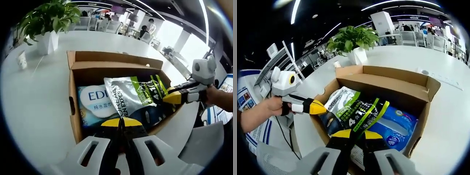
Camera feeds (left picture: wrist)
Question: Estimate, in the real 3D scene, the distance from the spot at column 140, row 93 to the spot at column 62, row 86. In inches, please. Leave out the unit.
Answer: 8.6

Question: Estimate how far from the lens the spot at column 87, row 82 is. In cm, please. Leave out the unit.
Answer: 16.2

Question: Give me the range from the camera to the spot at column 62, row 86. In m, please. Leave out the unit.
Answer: 0.188

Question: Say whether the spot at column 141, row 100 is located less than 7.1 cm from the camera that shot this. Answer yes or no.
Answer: No.

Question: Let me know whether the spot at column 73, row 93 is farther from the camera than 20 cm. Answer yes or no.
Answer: No.

